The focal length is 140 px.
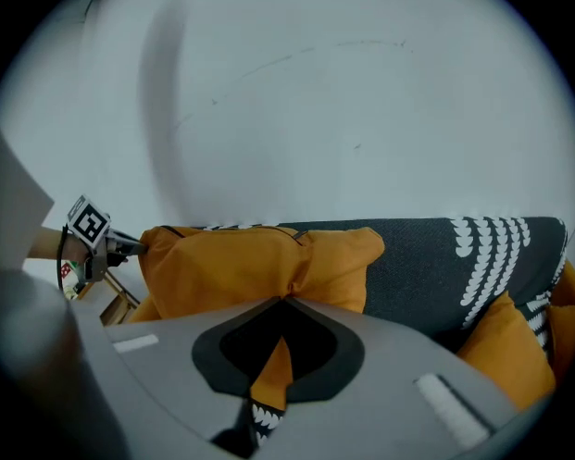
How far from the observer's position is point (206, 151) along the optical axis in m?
0.256

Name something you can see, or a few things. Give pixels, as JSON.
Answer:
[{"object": "cushion", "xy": [240, 263]}]

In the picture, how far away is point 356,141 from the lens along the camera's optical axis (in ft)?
0.586

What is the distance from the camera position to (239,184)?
0.929 feet

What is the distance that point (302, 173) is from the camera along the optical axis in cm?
23.4

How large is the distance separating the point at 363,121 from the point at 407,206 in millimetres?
162

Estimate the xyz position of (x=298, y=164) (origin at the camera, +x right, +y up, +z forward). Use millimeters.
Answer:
(19, 113, 227)

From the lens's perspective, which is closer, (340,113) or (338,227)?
(340,113)

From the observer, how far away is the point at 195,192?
1.094 ft

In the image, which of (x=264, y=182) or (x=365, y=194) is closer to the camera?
(x=365, y=194)

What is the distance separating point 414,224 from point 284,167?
248 millimetres

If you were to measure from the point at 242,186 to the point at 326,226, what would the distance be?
193 millimetres

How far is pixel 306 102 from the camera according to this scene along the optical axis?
0.165 meters

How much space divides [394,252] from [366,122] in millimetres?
207

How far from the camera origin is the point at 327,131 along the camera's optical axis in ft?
0.603

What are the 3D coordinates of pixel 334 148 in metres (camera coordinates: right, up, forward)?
(0.074, 0.128, 0.195)

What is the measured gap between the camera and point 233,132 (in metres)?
0.220

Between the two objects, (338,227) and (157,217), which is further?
(157,217)
